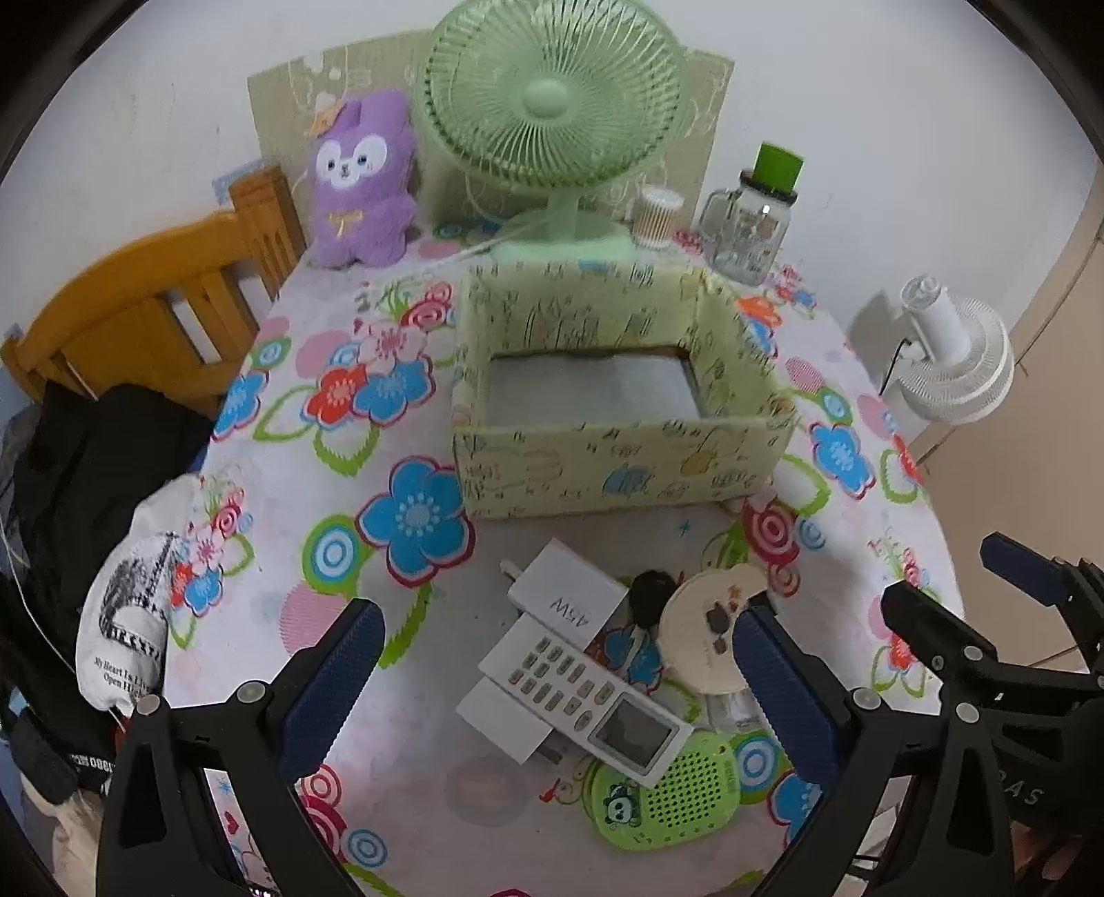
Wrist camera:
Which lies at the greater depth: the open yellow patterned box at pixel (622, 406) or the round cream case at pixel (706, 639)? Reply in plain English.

Of the open yellow patterned box at pixel (622, 406) and the round cream case at pixel (706, 639), the one sitting further away is the open yellow patterned box.

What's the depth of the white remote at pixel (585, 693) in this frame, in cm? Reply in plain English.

In camera coordinates, the white remote at pixel (585, 693) has a depth of 21.1 cm.

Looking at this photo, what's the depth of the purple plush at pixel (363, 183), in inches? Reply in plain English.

The camera is separated from the purple plush at pixel (363, 183) by 13.4 in.

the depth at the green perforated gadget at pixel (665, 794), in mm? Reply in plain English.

Along the camera's viewing axis, the green perforated gadget at pixel (665, 794) is 193 mm out.

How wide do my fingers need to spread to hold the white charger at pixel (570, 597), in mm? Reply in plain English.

The true width of the white charger at pixel (570, 597) is 56 mm.

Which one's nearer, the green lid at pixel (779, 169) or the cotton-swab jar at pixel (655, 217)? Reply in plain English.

Between the green lid at pixel (779, 169) and the cotton-swab jar at pixel (655, 217), the one more in the foreground is the green lid.

